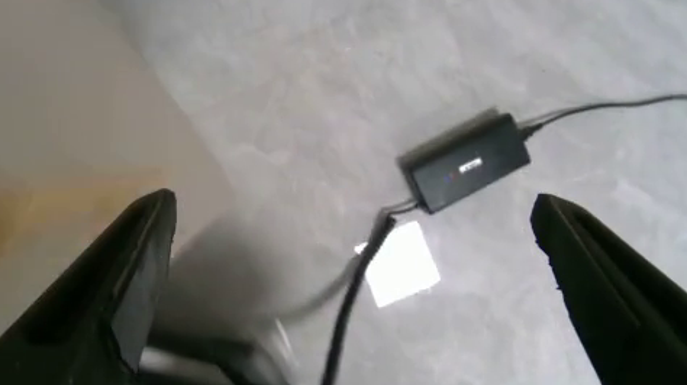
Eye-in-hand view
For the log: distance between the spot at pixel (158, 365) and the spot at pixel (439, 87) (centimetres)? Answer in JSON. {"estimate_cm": 63.4}
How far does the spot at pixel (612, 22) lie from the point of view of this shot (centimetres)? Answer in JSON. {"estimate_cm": 90.1}
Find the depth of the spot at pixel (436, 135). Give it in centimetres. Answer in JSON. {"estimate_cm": 86.1}
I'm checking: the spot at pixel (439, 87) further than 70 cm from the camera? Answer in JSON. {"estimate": true}
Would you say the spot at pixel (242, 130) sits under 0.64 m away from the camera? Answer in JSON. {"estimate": false}
